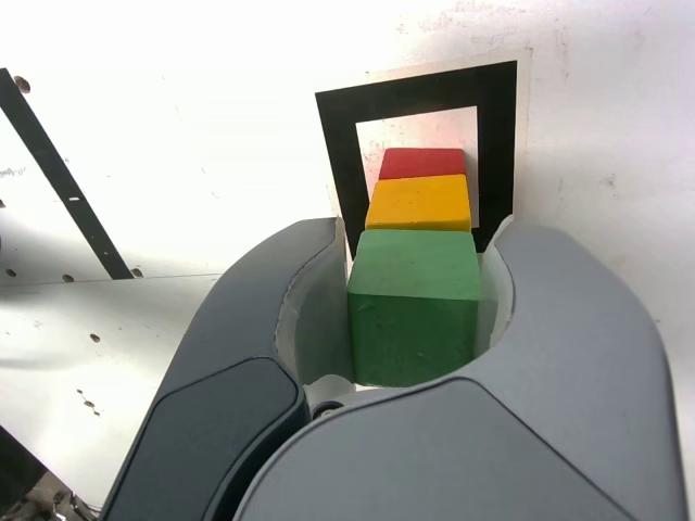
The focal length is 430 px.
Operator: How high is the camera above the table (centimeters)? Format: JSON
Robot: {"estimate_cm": 22}
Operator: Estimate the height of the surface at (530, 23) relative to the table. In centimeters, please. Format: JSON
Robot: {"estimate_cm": 0}
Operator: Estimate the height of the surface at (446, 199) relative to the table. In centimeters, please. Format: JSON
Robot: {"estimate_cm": 6}
